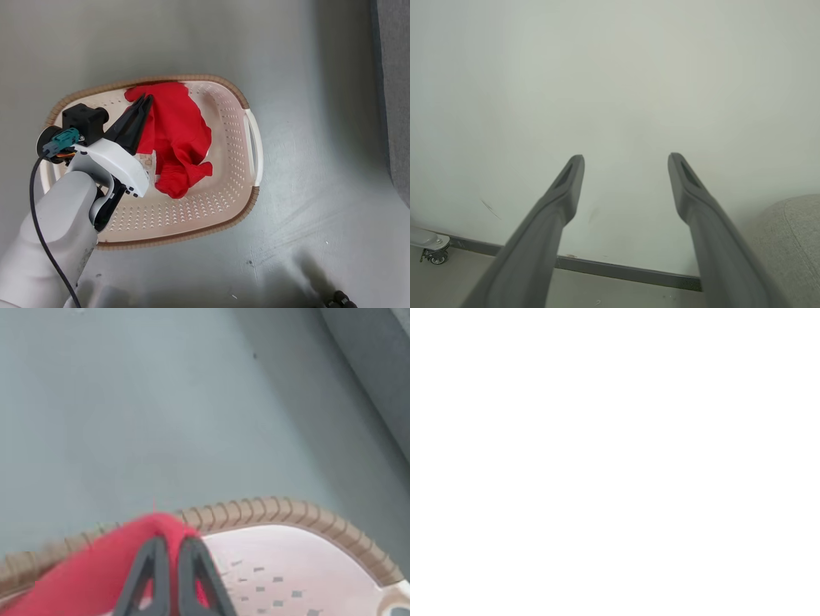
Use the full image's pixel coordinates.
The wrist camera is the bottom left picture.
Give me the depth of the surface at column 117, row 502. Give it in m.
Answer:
~0.326 m.
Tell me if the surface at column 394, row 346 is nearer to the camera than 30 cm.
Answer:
No.
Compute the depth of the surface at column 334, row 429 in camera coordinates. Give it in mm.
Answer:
~457 mm.
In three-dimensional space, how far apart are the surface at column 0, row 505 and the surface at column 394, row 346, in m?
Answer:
~0.339 m.
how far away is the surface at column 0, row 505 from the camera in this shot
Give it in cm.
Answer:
~30.1 cm.
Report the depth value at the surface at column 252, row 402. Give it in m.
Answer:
~0.423 m.
